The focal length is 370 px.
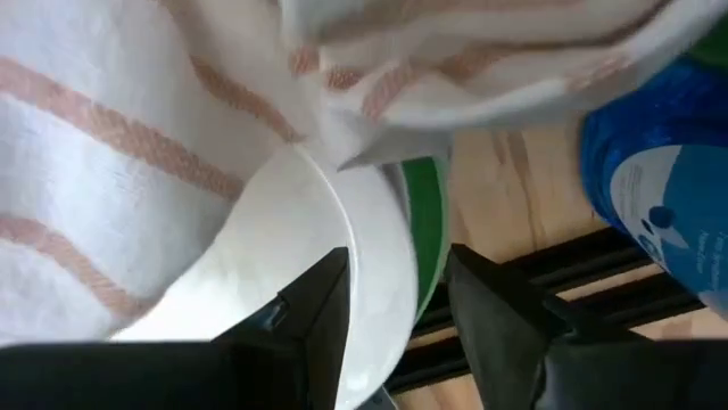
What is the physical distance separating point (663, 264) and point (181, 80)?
20.3 cm

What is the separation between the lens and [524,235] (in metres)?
0.225

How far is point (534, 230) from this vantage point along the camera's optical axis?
22.3 cm

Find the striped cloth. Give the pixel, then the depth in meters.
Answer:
(115, 137), 0.082 meters

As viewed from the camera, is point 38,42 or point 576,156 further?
point 576,156

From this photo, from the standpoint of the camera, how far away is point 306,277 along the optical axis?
3.21 inches

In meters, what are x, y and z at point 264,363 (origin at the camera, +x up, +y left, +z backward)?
(-0.017, 0.010, -0.038)

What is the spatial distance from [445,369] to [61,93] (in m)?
0.264

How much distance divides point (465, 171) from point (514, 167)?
0.090ft

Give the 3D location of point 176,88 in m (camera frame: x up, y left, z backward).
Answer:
(0.027, 0.044, -0.086)

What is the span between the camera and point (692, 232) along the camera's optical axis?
0.139 m

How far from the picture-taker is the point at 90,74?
7.8cm

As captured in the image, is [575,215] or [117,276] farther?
[575,215]

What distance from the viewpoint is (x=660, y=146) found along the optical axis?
14.7 cm

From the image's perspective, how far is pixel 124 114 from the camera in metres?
0.081

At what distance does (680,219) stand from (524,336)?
0.125m

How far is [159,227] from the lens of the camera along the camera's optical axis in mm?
90
